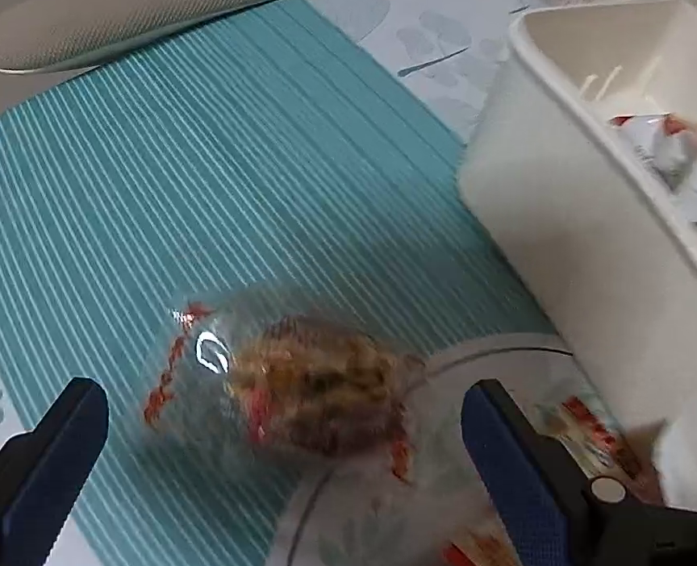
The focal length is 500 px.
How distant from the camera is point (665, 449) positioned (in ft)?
0.510

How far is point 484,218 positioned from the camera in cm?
21.0

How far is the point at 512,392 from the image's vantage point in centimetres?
18.4

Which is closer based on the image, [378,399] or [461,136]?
[378,399]

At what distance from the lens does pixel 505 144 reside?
17.7 cm

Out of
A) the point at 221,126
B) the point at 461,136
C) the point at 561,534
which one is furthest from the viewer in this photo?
the point at 461,136

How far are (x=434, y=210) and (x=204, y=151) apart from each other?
10.2 cm

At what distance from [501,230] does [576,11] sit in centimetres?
10.2

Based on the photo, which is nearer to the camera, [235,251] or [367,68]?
[235,251]

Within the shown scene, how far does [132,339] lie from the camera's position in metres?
0.159

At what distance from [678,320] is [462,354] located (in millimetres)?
83

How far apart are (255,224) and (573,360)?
0.145 meters

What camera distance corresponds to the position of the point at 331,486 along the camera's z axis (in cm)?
15.4

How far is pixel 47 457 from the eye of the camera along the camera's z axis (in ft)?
0.246

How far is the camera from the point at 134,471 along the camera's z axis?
14.0 centimetres

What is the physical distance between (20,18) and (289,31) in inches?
5.72

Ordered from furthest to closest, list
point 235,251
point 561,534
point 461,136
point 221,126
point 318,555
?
point 461,136, point 221,126, point 235,251, point 318,555, point 561,534

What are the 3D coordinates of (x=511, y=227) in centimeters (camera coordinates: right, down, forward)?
(6.8, -2.2, 19.9)

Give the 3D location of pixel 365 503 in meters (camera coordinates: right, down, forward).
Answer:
(0.007, 0.073, 0.154)

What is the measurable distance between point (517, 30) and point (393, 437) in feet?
0.475

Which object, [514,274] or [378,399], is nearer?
[378,399]

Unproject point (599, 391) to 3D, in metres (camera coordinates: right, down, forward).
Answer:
(0.108, 0.047, 0.190)

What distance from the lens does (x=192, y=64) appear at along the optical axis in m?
0.221
